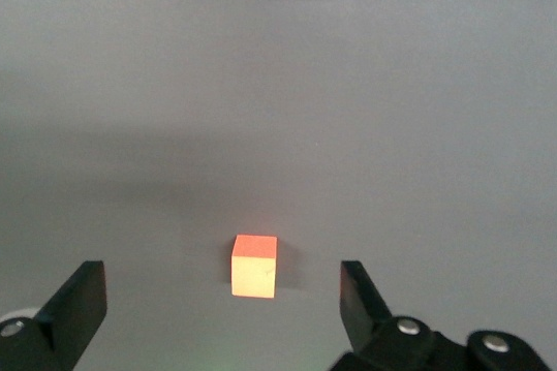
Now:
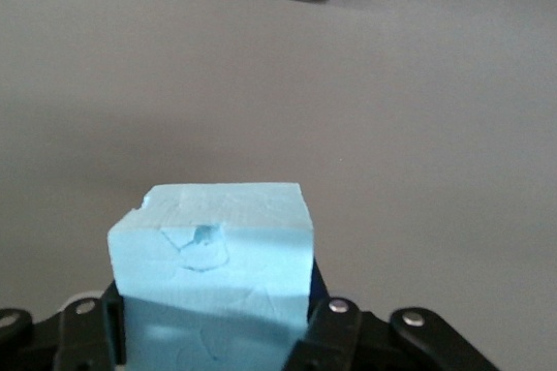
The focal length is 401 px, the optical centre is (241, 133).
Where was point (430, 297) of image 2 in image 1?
[420, 270]
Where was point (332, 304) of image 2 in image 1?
on the gripper
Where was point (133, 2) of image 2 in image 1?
[109, 16]
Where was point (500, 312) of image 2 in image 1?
[492, 280]
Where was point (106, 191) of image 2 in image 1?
[104, 192]
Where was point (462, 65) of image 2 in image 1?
[422, 42]
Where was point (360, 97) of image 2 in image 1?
[327, 82]
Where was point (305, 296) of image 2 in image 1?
moved
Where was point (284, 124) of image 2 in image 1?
[259, 115]
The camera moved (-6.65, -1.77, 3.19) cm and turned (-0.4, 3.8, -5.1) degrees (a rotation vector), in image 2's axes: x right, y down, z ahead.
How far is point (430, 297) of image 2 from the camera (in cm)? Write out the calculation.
Same point in image 1: (420, 270)
Lens distortion: small
With the camera's turn undone = (420, 270) rotated by (0.4, -3.8, 5.1) degrees = (376, 277)
Parallax in x = 376 - 430 = -54 px
Pixels from centre = 376 - 241 = 135 px
Depth = (focal length · move right - pixels from centre · move ahead) / parallax = (401 · (-6.65) - 135 · 3.19) / (-54) = (-2666.65 - 430.65) / (-54) = -3097.3 / (-54) = 57.4 cm
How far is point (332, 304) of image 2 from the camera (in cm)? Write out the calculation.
Same point in image 1: it moves with the camera, so can't triangulate
Estimated depth ≈ 11.8 cm
